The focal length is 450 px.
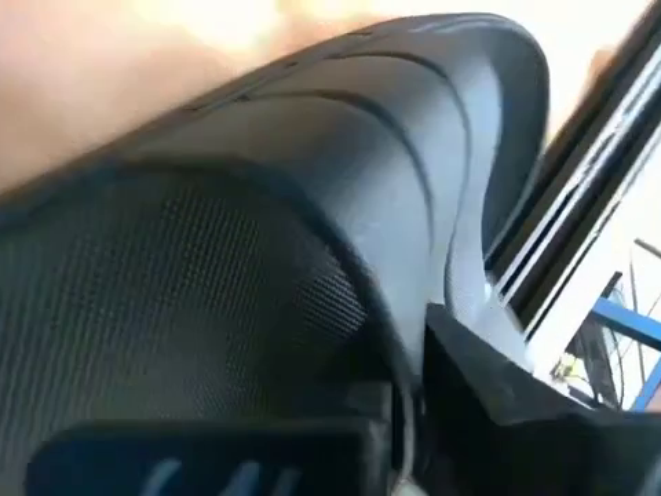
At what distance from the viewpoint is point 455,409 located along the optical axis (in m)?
0.067

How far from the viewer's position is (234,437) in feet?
0.117

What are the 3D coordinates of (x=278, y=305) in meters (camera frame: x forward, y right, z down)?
(0.085, -0.010, 0.011)

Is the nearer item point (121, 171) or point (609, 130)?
point (121, 171)

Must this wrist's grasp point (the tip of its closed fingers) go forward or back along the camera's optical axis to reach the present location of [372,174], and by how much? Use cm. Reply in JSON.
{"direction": "back", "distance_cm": 2.1}

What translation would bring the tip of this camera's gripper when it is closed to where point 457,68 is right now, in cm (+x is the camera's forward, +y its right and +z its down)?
(2.4, 1.9, -7.4)

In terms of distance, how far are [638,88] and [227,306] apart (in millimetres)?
251

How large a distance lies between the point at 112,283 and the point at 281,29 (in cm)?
7.5

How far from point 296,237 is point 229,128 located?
0.091 feet

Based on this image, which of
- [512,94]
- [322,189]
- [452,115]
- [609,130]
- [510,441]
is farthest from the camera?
[609,130]

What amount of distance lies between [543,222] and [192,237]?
0.184 metres

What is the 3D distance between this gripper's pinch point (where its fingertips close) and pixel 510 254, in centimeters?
12.5

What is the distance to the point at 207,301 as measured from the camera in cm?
8.6

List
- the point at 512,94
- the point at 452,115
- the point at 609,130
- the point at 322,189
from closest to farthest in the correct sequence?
the point at 322,189 → the point at 452,115 → the point at 512,94 → the point at 609,130

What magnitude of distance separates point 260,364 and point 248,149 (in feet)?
0.137

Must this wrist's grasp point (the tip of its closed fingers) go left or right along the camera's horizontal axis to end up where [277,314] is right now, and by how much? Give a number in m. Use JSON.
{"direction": "left", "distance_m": 0.029}

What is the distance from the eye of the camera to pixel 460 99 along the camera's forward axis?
13.0 cm

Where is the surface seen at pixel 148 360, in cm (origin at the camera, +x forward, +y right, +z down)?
(8.7, -3.4, 2.1)

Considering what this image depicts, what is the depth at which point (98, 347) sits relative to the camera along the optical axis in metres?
0.084

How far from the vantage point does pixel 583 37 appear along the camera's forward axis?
0.192 meters

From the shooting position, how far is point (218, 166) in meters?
0.079

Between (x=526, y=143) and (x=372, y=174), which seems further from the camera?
(x=526, y=143)

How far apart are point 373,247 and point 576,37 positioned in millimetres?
175

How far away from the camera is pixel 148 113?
0.342ft

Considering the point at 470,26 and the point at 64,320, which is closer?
the point at 64,320

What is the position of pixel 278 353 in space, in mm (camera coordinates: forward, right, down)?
(88, -10, 21)

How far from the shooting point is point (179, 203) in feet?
0.264
